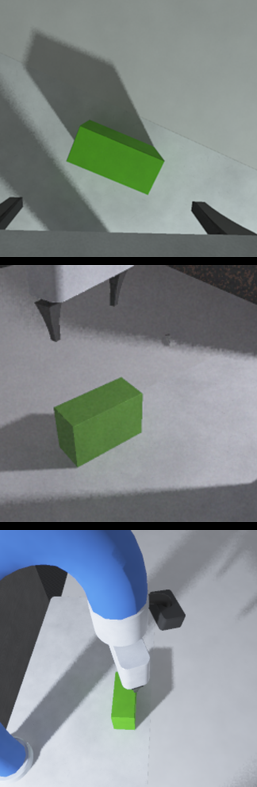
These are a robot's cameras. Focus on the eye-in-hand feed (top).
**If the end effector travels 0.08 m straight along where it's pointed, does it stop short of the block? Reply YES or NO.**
YES

